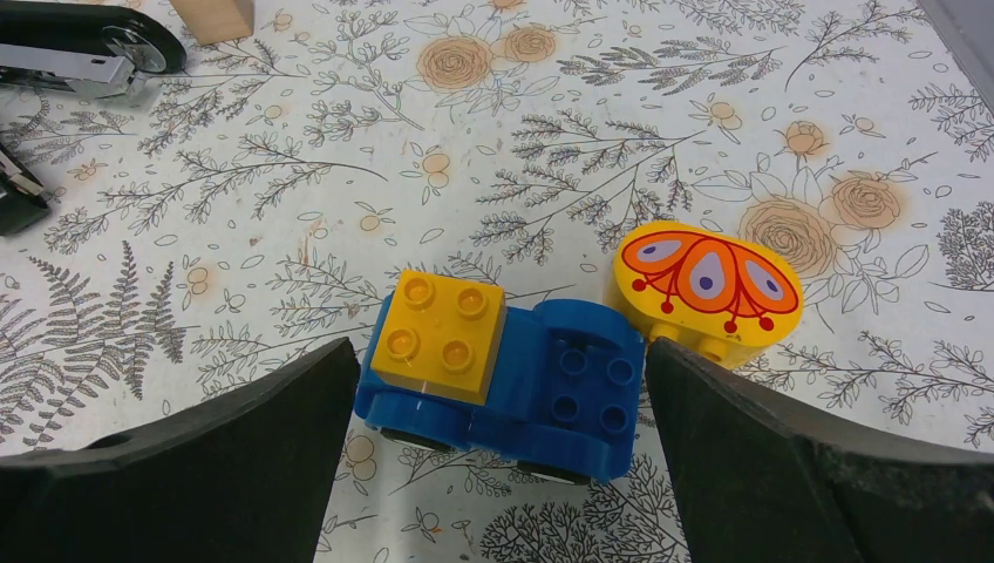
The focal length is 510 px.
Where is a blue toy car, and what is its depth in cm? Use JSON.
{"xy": [557, 416], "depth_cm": 16.5}
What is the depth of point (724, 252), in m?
0.176
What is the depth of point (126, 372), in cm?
20.5
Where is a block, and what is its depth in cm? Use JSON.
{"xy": [443, 325], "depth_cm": 14.4}
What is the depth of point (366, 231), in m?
0.225
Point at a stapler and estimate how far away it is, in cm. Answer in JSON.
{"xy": [84, 49], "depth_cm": 25.5}
